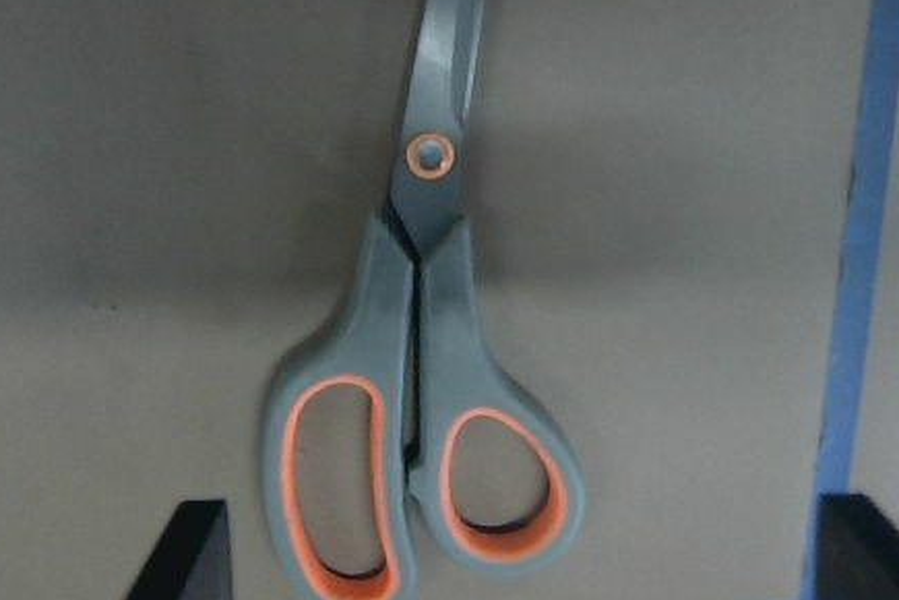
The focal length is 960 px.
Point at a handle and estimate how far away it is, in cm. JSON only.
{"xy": [360, 354], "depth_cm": 22.1}
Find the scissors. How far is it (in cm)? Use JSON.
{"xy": [410, 307], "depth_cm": 22.2}
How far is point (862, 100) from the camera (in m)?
0.23
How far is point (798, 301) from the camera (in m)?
0.24
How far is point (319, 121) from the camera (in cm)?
21.8
